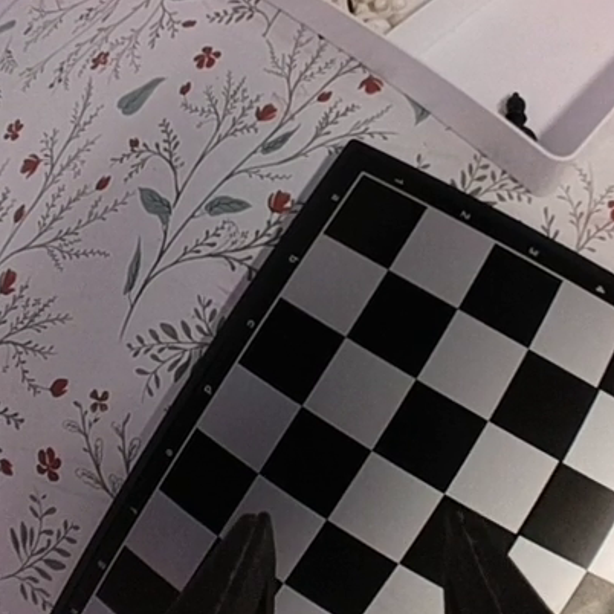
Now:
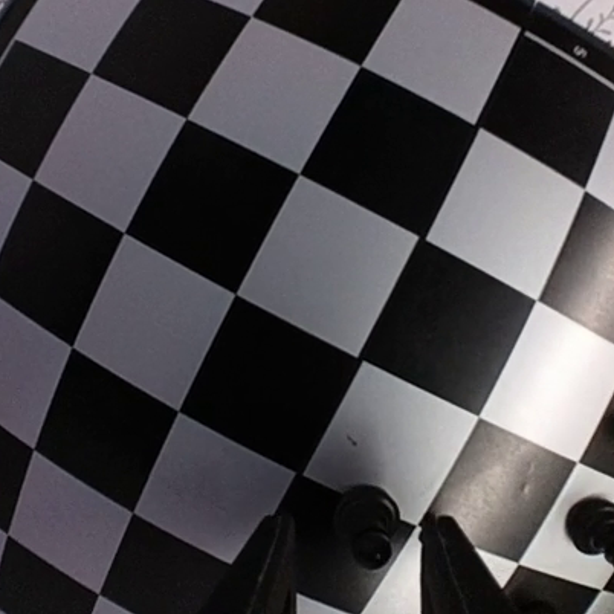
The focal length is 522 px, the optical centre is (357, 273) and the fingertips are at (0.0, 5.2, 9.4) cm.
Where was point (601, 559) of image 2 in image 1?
out of view
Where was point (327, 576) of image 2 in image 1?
out of view
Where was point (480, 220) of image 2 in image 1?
[597, 449]
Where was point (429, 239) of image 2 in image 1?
[565, 462]
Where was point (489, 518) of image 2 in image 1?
out of view
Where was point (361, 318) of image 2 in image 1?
[520, 510]
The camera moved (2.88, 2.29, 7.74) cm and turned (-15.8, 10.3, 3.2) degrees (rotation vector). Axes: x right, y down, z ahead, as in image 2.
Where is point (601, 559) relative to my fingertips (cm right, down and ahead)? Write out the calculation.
In image 1: out of view, so can't triangulate
Depth: about 12.1 cm
Right of the camera: about 6.9 cm
Down from the camera: about 8.1 cm
Offset = (right, down, depth) - fingertips = (6.9, 8.1, 12.1) - (0.0, 5.2, 9.4) = (6.9, 2.9, 2.7) cm
Between the fingers? no
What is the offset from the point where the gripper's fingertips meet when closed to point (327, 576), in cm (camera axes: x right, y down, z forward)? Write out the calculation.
In image 1: out of view, so can't triangulate
Depth: about 11.7 cm
Right of the camera: about -0.8 cm
Down from the camera: about 7.7 cm
Offset = (right, down, depth) - fingertips = (-0.8, 7.7, 11.7) - (0.0, 5.2, 9.4) = (-0.8, 2.5, 2.3) cm
Between the fingers? no
